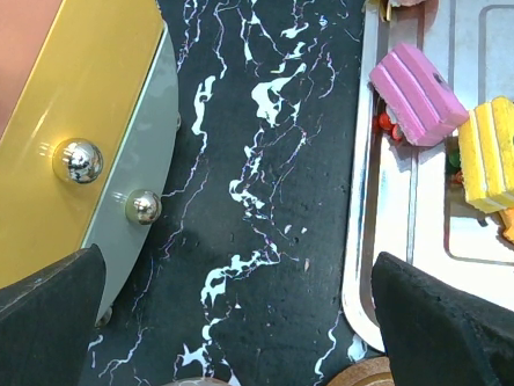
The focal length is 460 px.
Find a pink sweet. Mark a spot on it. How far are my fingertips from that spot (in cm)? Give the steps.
Where the fingertips would meet: at (234, 262), depth ~ 14.9 cm
Pink sweet: at (427, 109), depth ~ 28.9 cm
Forward = object depth - fingertip depth = 28.9 - 14.9 = 14.0 cm
Right of the fingertips ~ 12.2 cm
Down from the fingertips ~ -8.0 cm
Distance = sqrt(forward**2 + right**2 + down**2) = sqrt(14.0**2 + 12.2**2 + (-8.0)**2) = 20.2 cm
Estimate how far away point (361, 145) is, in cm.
32.3
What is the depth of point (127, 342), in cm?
32.6
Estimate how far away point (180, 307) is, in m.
0.33
